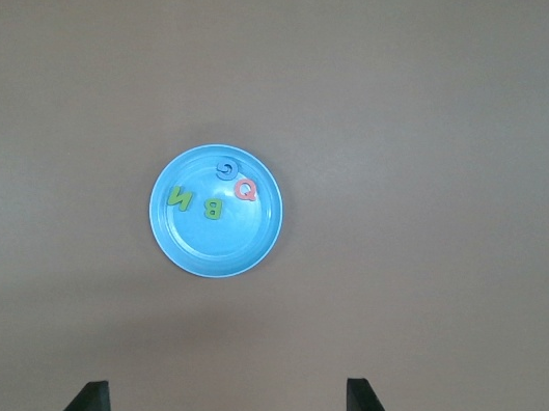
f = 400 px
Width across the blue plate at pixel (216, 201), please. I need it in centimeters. 19.7 cm
